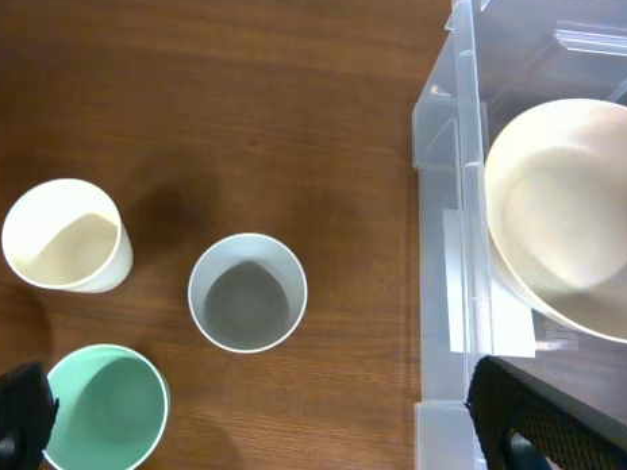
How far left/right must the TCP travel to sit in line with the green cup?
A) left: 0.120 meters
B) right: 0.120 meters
A
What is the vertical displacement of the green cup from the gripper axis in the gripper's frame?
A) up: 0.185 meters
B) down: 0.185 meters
B
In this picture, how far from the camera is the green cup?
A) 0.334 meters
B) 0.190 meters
A
